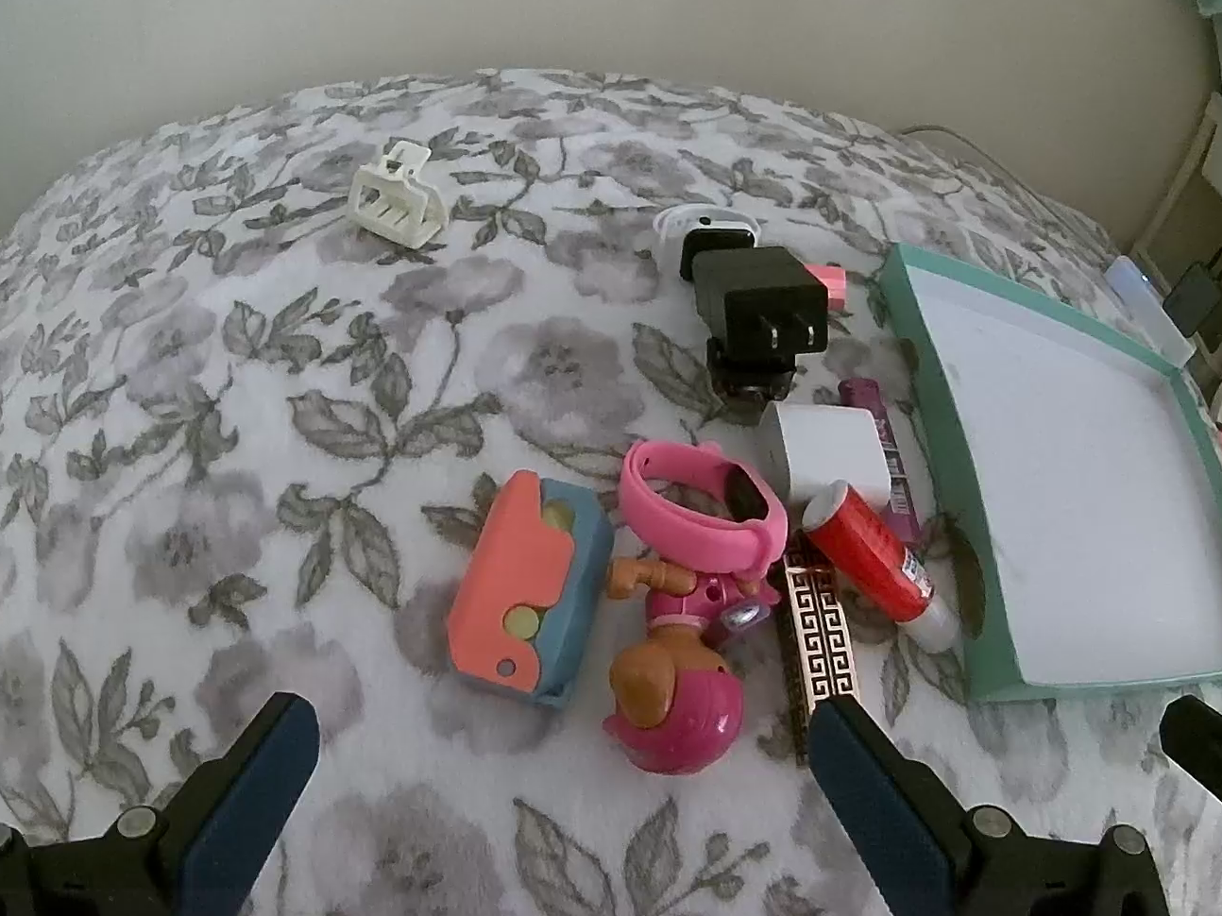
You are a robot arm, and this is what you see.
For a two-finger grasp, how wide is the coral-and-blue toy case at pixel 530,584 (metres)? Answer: 0.042 metres
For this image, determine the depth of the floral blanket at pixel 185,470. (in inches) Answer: 8.6 inches
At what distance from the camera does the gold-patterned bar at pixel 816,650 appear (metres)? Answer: 0.171 metres
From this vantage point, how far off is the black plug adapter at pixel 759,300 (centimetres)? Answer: 17.7 centimetres
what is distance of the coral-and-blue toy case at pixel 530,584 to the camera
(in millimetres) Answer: 176 millimetres
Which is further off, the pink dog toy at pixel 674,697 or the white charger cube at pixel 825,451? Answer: the white charger cube
